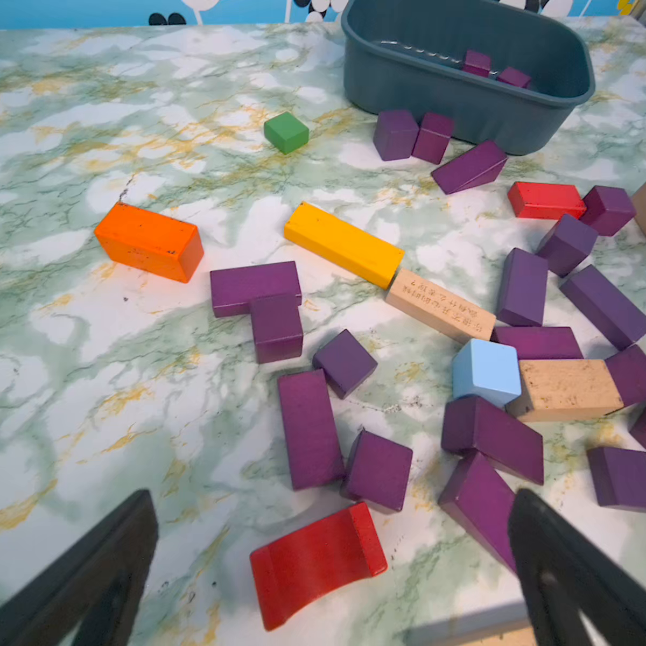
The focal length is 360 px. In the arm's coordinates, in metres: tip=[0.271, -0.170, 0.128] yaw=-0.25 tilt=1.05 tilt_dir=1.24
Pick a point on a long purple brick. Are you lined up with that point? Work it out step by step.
Long purple brick: at (309, 427)
Going straight down, the gripper lands at: (300, 529)
Error right in the image ≈ 0.004 m
Error up in the image ≈ 0.048 m
Image right, in the arm's axes = (cos(yaw), sin(yaw)) = (cos(-0.25), sin(-0.25)) = (0.969, -0.247)
Image up, in the arm's axes = (-sin(yaw), cos(yaw)) = (0.247, 0.969)
Move = error right × image right + error up × image up = 0.004 × (0.969, -0.247) + 0.048 × (0.247, 0.969) = (0.016, 0.046) m
Target = tip + move = (0.271, -0.170) + (0.016, 0.046) = (0.287, -0.124) m
Distance to move = √(0.016² + 0.046²) = 0.049 m
Lined up (within 0.02 m)? 0.049 ≥ 0.02, so no
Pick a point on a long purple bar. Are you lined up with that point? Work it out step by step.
Long purple bar: at (535, 342)
Going straight down, the gripper lands at: (300, 529)
Error right in the image ≈ 0.161 m
Error up in the image ≈ 0.105 m
Image right, in the arm's axes = (cos(yaw), sin(yaw)) = (cos(-0.25), sin(-0.25)) = (0.969, -0.247)
Image up, in the arm's axes = (-sin(yaw), cos(yaw)) = (0.247, 0.969)
Move = error right × image right + error up × image up = 0.161 × (0.969, -0.247) + 0.105 × (0.247, 0.969) = (0.182, 0.062) m
Target = tip + move = (0.271, -0.170) + (0.182, 0.062) = (0.453, -0.108) m
Distance to move = √(0.182² + 0.062²) = 0.192 m
Lined up (within 0.02 m)? 0.192 ≥ 0.02, so no
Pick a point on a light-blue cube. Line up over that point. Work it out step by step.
Light-blue cube: at (485, 366)
Going straight down, the gripper lands at: (300, 529)
Error right in the image ≈ 0.110 m
Error up in the image ≈ 0.080 m
Image right, in the arm's axes = (cos(yaw), sin(yaw)) = (cos(-0.25), sin(-0.25)) = (0.969, -0.247)
Image up, in the arm's axes = (-sin(yaw), cos(yaw)) = (0.247, 0.969)
Move = error right × image right + error up × image up = 0.110 × (0.969, -0.247) + 0.080 × (0.247, 0.969) = (0.126, 0.050) m
Target = tip + move = (0.271, -0.170) + (0.126, 0.050) = (0.397, -0.120) m
Distance to move = √(0.126² + 0.050²) = 0.136 m
Already lined up (within 0.02 m)? 0.136 ≥ 0.02, so no
